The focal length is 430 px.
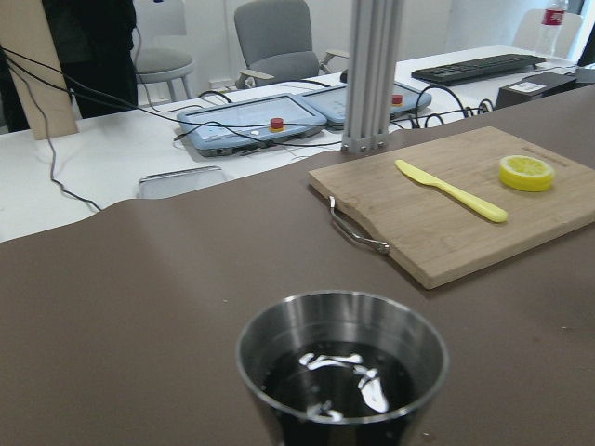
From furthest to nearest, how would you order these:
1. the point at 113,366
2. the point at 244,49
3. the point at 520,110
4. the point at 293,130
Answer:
1. the point at 244,49
2. the point at 293,130
3. the point at 520,110
4. the point at 113,366

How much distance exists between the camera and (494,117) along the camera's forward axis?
2.493 ft

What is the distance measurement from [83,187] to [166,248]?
43.1cm

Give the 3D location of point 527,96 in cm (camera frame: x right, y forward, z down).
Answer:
(52.3, 98.3, -29.5)

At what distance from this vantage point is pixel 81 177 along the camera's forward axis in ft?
2.715

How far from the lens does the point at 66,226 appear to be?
1.627 ft

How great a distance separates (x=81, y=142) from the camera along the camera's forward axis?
3.153 ft

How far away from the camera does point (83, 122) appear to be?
107.0cm

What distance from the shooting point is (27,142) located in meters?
0.972

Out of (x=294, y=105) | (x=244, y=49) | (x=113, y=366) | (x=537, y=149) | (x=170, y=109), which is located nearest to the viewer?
(x=113, y=366)

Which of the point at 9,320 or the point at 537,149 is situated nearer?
the point at 9,320

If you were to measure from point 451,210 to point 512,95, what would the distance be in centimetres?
67.8

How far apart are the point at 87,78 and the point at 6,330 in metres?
1.107

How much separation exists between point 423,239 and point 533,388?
16.9 cm

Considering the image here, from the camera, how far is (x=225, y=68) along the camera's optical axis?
2.437 meters

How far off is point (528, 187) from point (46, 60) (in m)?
0.944

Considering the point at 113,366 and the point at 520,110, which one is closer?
the point at 113,366

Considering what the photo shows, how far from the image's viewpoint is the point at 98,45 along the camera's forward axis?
124.6 cm

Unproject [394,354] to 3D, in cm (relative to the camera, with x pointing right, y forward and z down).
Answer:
(5.7, 25.4, 7.6)

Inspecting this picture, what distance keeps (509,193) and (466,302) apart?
0.623ft

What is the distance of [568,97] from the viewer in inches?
33.37

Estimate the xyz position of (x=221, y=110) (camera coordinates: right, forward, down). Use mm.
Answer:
(-181, 1024, -274)

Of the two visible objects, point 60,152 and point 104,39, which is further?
point 104,39
